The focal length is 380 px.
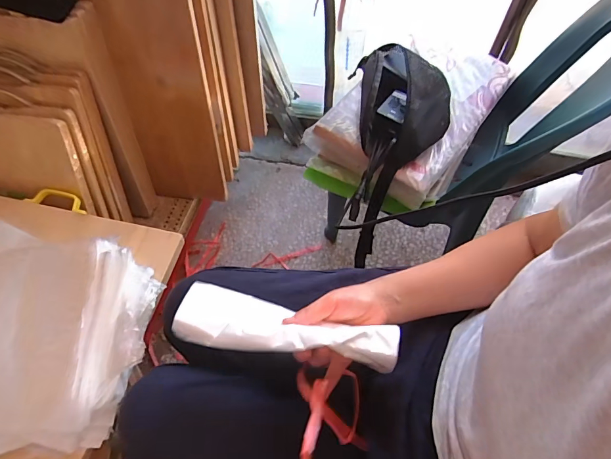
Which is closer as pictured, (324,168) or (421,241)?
(324,168)

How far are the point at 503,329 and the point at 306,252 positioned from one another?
2.482 feet

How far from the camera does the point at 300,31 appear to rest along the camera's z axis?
4.164ft

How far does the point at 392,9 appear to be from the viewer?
834mm

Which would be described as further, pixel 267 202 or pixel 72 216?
pixel 267 202

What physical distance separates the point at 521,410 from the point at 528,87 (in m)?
0.64

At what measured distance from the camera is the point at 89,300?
523 mm

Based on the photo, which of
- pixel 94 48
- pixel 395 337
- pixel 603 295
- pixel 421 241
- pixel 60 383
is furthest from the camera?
pixel 421 241

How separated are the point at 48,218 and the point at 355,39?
738 mm

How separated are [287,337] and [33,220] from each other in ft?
1.79

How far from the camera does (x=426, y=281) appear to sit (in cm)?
45.0

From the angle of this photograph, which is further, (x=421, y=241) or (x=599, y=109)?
(x=421, y=241)

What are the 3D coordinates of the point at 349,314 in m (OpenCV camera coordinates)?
(0.049, 0.095, 0.431)

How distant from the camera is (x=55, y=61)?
2.155ft

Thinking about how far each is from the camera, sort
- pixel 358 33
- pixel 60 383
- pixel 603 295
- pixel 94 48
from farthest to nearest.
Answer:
pixel 358 33 > pixel 94 48 > pixel 60 383 > pixel 603 295

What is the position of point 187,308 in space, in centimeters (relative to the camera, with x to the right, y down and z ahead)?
(-12.4, 8.4, 40.2)

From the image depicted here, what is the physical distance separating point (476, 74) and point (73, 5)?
722 mm

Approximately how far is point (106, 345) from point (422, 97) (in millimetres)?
612

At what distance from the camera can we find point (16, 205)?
0.67m

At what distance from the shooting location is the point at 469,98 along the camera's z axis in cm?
71.4

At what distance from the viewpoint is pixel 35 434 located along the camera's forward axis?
0.48 metres

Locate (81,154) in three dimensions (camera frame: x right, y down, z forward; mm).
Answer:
(-399, -133, 679)

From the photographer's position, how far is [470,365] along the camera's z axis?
36.7 centimetres
